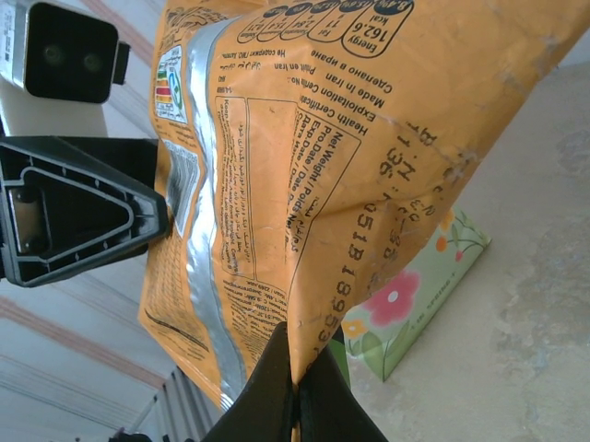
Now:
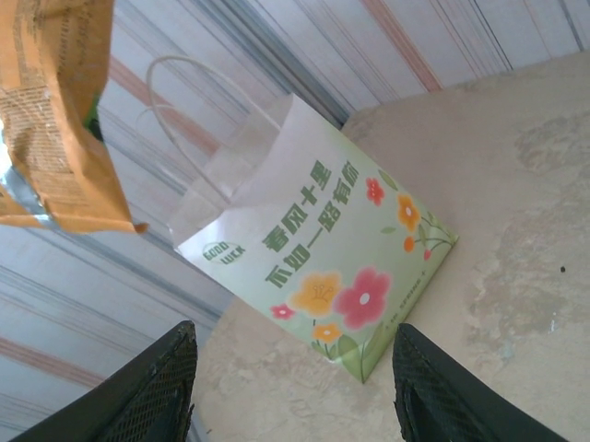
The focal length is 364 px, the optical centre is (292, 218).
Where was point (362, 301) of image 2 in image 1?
[390, 299]
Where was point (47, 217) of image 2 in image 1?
moved
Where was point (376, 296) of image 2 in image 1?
[404, 295]
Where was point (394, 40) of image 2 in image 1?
hidden
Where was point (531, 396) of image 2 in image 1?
[566, 409]
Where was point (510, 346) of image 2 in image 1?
[543, 356]
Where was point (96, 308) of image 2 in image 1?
[117, 289]
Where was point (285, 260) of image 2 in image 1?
hidden
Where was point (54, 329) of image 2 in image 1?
[77, 306]
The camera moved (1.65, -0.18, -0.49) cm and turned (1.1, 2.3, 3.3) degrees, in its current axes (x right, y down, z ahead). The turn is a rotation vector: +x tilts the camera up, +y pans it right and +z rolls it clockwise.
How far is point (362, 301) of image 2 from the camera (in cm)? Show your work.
Match in image 1: (390, 299)
Lens distortion: small
Corrected for the turn = (390, 299) rotated by (-1.1, -2.3, -3.3) degrees = (380, 300)
Shift in x = 380 - 362 = 18 px
Pixels from centre = 380 - 292 = 88 px
Depth = (focal length · move right - pixels from centre · move ahead) / shift = (364 · 1.65 - 88 · (-0.49)) / 18 = (600.6 - (-43.12)) / 18 = 643.72 / 18 = 35.8 cm
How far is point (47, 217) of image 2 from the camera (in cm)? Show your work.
Match in image 1: it moved, so can't triangulate
Depth ≈ 22.5 cm
